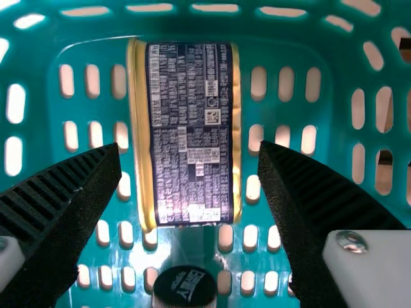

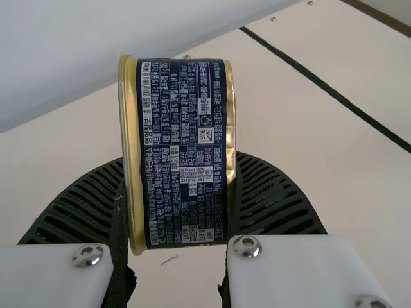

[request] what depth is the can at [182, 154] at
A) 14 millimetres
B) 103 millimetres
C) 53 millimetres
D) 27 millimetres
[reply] B
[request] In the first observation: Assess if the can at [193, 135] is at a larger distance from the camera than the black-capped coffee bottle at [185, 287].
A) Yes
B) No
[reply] B
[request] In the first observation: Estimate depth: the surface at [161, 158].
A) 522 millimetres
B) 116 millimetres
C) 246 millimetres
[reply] B
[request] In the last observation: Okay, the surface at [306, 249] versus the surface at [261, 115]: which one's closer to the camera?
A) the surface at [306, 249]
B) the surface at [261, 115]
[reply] A
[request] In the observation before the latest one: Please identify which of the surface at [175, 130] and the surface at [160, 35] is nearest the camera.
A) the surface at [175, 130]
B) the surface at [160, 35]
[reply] A
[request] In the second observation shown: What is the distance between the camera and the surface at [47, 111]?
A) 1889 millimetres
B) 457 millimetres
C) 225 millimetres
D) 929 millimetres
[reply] B
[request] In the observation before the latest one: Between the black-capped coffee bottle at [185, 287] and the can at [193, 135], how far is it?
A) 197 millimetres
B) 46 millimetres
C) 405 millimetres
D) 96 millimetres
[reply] D
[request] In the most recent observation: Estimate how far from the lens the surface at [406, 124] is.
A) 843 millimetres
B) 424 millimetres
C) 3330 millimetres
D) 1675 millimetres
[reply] B
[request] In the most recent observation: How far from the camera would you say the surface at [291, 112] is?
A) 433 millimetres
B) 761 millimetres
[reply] A
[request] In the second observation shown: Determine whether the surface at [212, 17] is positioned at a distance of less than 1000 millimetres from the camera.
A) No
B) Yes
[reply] B
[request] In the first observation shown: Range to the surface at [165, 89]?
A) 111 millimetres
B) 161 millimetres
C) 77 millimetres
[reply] A
